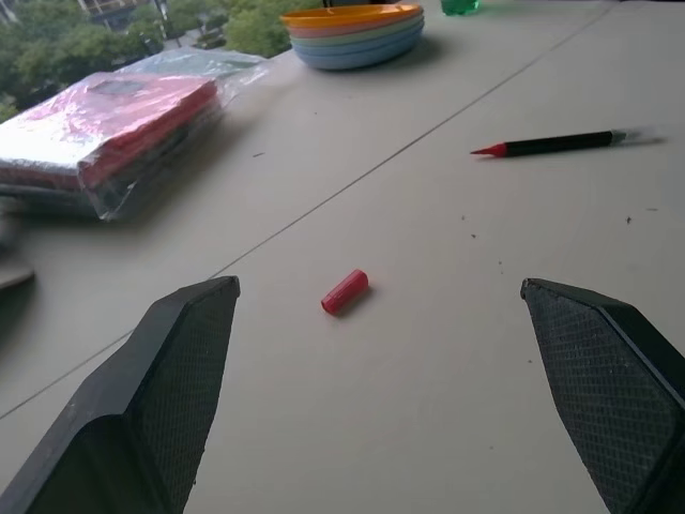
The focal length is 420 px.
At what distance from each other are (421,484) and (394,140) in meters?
0.272

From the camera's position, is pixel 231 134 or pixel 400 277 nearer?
pixel 400 277

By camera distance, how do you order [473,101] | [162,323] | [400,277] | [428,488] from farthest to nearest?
1. [473,101]
2. [400,277]
3. [428,488]
4. [162,323]

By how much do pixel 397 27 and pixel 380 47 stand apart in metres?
0.029

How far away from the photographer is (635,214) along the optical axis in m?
0.247

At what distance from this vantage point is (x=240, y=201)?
33.3 cm

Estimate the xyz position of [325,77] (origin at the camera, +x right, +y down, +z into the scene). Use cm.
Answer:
(-2.1, -21.4, 49.9)

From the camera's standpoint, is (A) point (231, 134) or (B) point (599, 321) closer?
(B) point (599, 321)

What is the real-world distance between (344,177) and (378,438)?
0.209m

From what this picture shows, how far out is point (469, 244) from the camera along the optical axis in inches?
9.97

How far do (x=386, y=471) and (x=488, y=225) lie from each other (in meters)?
0.160

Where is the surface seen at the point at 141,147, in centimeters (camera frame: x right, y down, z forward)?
(-16.2, -9.0, 33.9)

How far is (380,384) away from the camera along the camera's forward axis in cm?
19.6

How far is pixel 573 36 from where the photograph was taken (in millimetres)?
461

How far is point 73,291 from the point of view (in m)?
0.284

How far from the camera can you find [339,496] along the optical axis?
0.163m

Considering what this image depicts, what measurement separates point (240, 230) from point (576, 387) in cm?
25.7

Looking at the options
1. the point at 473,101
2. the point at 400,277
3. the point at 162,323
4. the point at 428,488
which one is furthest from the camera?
the point at 473,101

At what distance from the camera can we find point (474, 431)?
17.2 centimetres

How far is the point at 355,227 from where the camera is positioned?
11.16 inches

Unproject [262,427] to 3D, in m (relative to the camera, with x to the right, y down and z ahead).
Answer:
(-0.036, 0.076, 0.189)

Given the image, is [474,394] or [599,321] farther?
[474,394]

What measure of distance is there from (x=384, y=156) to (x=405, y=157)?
0.055ft
